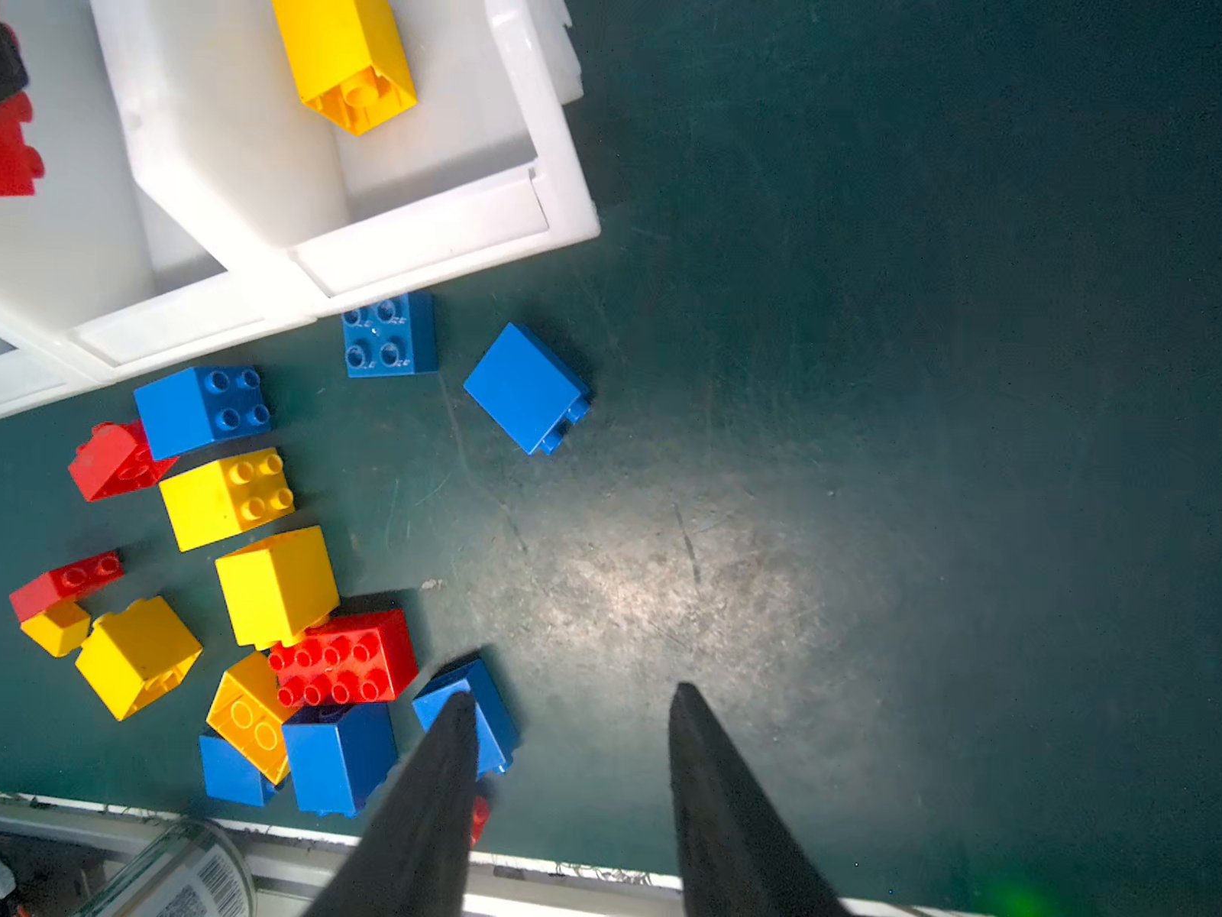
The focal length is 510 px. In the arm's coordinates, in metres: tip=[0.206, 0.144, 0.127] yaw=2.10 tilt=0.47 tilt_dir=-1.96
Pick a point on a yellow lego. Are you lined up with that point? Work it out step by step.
Yellow lego: pixel (342, 43)
Spot straight below the gripper: (642, 527)
Error right in the picture ≈ -0.105 m
Error up in the picture ≈ 0.167 m
Picture right, in the arm's axes = (cos(yaw), sin(yaw)) = (cos(2.10), sin(2.10)) = (-0.505, 0.863)
Picture up, in the arm's axes = (-sin(yaw), cos(yaw)) = (-0.863, -0.505)
Move = error right * picture right + error up * picture up = -0.105 * (-0.505, 0.863) + 0.167 * (-0.863, -0.505) = (-0.091, -0.175) m
Target = tip + move = (0.206, 0.144) + (-0.091, -0.175) = (0.115, -0.031) m
Distance to move = sqrt((-0.091)^2 + (-0.175)^2) = 0.197 m
Lined up (within 0.02 m)? 0.197 >= 0.02, so no
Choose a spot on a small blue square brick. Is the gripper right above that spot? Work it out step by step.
Small blue square brick: pixel (521, 383)
Spot straight below the gripper: (642, 527)
Error right in the picture ≈ -0.046 m
Error up in the picture ≈ 0.054 m
Picture right, in the arm's axes = (cos(yaw), sin(yaw)) = (cos(2.10), sin(2.10)) = (-0.505, 0.863)
Picture up, in the arm's axes = (-sin(yaw), cos(yaw)) = (-0.863, -0.505)
Move = error right * picture right + error up * picture up = -0.046 * (-0.505, 0.863) + 0.054 * (-0.863, -0.505) = (-0.023, -0.067) m
Target = tip + move = (0.206, 0.144) + (-0.023, -0.067) = (0.183, 0.077) m
Distance to move = sqrt((-0.023)^2 + (-0.067)^2) = 0.071 m
Lined up (within 0.02 m)? 0.071 >= 0.02, so no
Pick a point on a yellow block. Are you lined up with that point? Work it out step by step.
Yellow block: pixel (139, 651)
Spot straight below the gripper: (642, 527)
Error right in the picture ≈ -0.251 m
Error up in the picture ≈ -0.076 m
Picture right, in the arm's axes = (cos(yaw), sin(yaw)) = (cos(2.10), sin(2.10)) = (-0.505, 0.863)
Picture up, in the arm's axes = (-sin(yaw), cos(yaw)) = (-0.863, -0.505)
Move = error right * picture right + error up * picture up = -0.251 * (-0.505, 0.863) + (-0.076) * (-0.863, -0.505) = (0.192, -0.178) m
Target = tip + move = (0.206, 0.144) + (0.192, -0.178) = (0.398, -0.034) m
Distance to move = sqrt(0.192^2 + (-0.178)^2) = 0.262 m
Lined up (within 0.02 m)? 0.262 >= 0.02, so no
